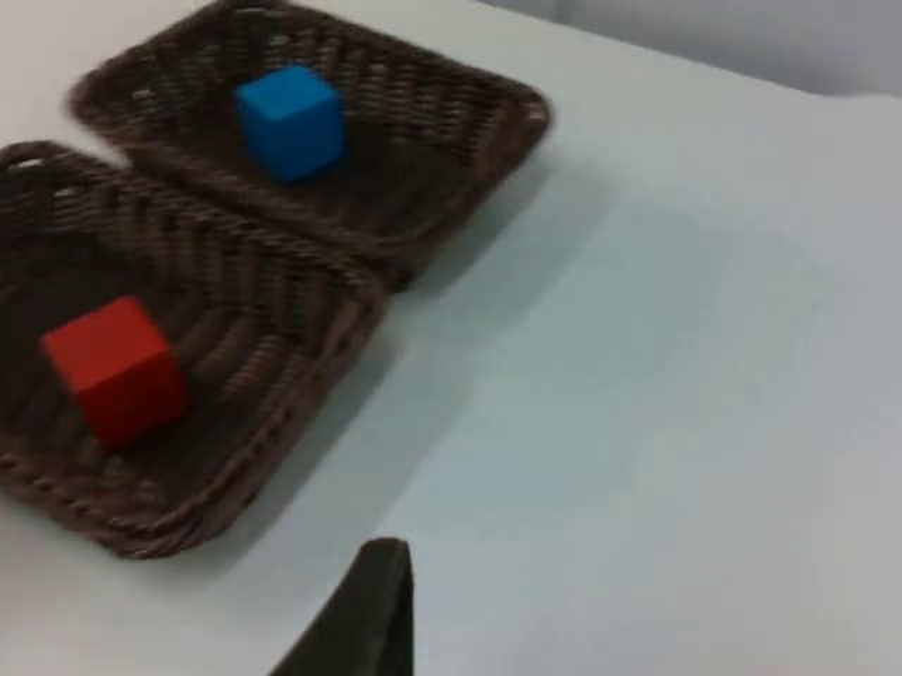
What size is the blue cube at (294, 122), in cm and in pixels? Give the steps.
True size ≈ 7.1 cm
Edge pixels: (272, 72), (316, 171)
Apparent size = √((316 − 272)² + (171 − 72)²) = 108 px
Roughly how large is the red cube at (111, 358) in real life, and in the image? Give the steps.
True size ≈ 6.6 cm
Edge pixels: (90, 315), (147, 429)
Apparent size = √((147 − 90)² + (429 − 315)²) = 127 px
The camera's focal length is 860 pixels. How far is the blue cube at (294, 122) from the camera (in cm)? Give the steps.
Depth = focal length × true size / apparent size = 860 × 7.1 / 108 = 56.5 cm
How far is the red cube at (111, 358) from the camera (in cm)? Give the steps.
Depth = focal length × true size / apparent size = 860 × 6.6 / 127 = 44.7 cm
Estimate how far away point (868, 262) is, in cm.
56.4
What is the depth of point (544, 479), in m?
0.45
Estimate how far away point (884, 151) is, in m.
0.65
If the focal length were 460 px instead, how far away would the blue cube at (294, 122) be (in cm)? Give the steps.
Depth = focal length × true size / apparent size = 460 × 7.1 / 108 = 30.2 cm
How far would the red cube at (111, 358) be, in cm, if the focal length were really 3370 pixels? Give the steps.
Depth = focal length × true size / apparent size = 3370 × 6.6 / 127 = 175.1 cm
